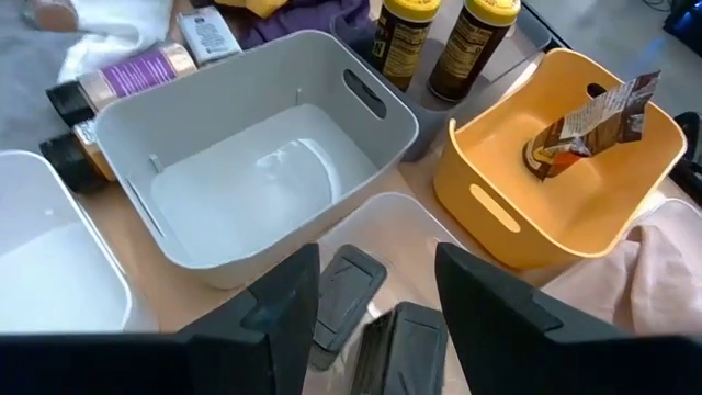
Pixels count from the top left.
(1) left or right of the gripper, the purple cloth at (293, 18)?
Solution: Left
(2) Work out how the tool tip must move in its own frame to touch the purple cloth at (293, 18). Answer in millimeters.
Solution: 72 mm left / 104 mm up / 346 mm forward
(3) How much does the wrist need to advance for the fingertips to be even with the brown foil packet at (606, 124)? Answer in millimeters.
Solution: 199 mm
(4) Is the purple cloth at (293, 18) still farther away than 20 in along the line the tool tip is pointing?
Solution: No
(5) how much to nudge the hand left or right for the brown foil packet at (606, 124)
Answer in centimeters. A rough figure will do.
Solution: 20 cm right
